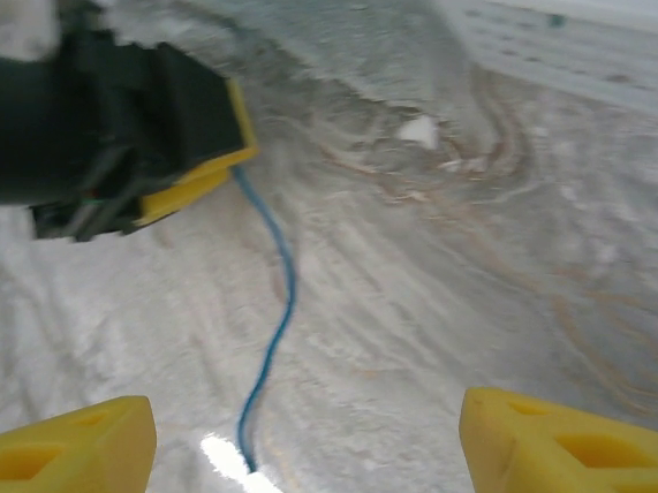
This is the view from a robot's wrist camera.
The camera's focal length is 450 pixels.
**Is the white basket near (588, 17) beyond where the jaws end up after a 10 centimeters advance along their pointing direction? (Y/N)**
N

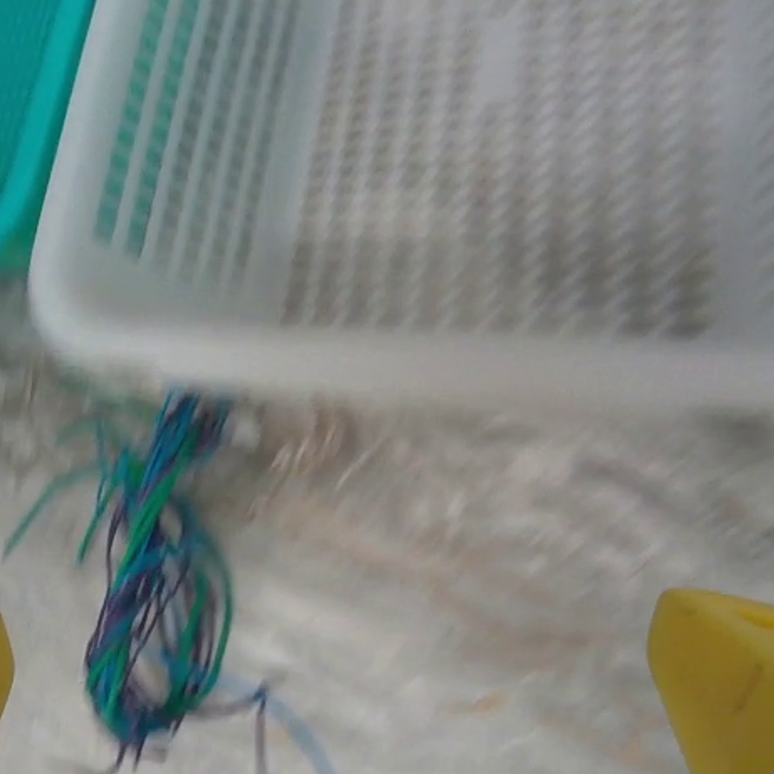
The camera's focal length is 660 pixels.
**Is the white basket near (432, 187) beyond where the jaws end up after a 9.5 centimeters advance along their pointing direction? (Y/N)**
Y

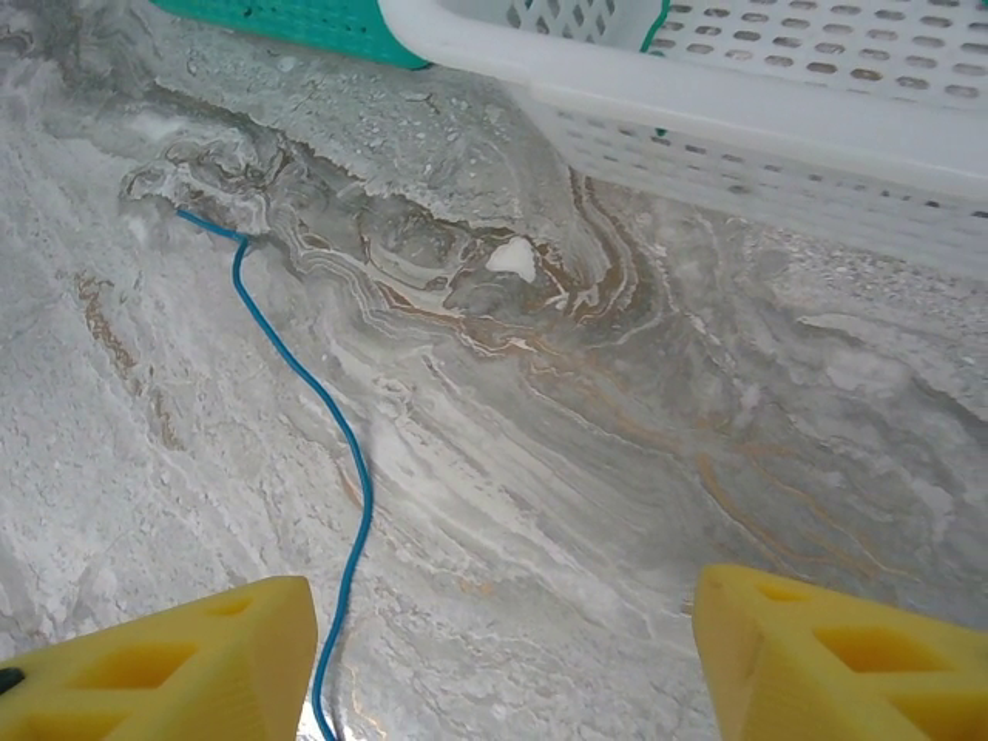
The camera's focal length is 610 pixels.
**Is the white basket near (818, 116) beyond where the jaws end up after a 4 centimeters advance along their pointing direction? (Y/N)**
Y

